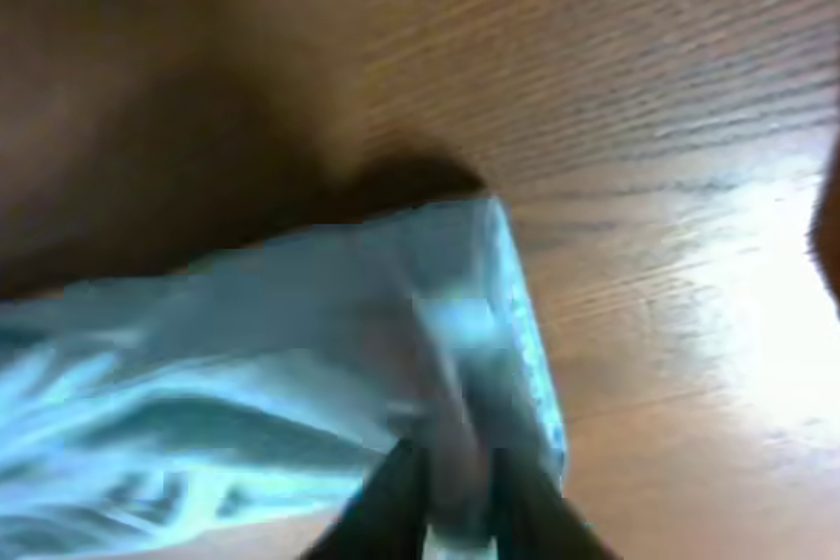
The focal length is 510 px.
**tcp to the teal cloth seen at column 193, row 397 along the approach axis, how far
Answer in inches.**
2.9

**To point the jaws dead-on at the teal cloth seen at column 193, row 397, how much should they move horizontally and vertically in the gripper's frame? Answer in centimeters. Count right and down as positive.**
(-9.5, 4.3)

